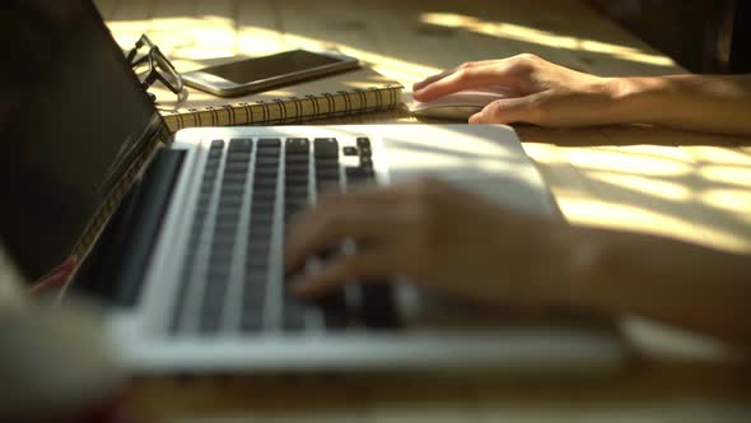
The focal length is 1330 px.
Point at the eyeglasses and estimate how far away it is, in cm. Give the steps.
Pixel: (154, 68)
Endpoints: (135, 45), (180, 93)
Size in the image = sqrt((180 - 135)^2 + (93 - 45)^2) = 66 px
Physical size: about 6.3 cm
Depth = focal length * physical size / size in the image = 1330 * 6.3 / 66 = 127.0 cm
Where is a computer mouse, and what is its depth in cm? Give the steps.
Pixel: (458, 103)
Endpoints: (413, 112), (509, 92)
Size in the image = sqrt((509 - 413)^2 + (112 - 92)^2) = 98 px
Physical size: about 9.2 cm
Depth = focal length * physical size / size in the image = 1330 * 9.2 / 98 = 124.9 cm
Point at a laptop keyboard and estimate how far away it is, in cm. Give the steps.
Pixel: (256, 240)
Endpoints: (246, 331), (294, 138)
Size in the image = sqrt((294 - 246)^2 + (331 - 138)^2) = 199 px
Physical size: about 13.8 cm
Depth = focal length * physical size / size in the image = 1330 * 13.8 / 199 = 92.2 cm
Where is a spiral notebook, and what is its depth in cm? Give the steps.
Pixel: (283, 101)
Endpoints: (163, 114), (400, 91)
Size in the image = sqrt((400 - 163)^2 + (114 - 91)^2) = 238 px
Physical size: about 22.0 cm
Depth = focal length * physical size / size in the image = 1330 * 22.0 / 238 = 122.9 cm
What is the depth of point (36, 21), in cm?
101.3
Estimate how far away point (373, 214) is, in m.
0.881
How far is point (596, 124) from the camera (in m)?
1.236
